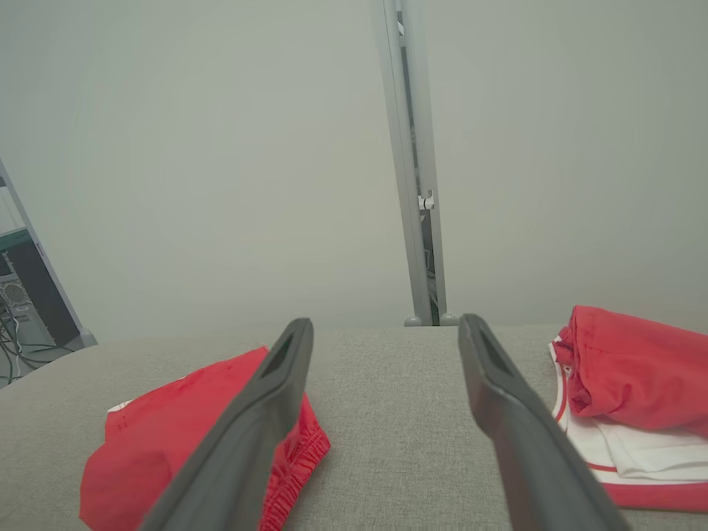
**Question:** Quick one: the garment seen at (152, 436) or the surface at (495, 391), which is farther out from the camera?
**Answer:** The garment seen at (152, 436)

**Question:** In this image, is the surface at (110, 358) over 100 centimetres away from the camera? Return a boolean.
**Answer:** False

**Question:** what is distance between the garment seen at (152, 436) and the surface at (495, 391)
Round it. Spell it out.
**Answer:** Twenty-three centimetres

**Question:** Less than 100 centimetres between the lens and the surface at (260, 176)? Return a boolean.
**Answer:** True

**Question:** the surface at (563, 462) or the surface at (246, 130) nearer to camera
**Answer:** The surface at (563, 462)

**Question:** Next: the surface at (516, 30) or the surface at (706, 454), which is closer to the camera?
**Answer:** The surface at (706, 454)

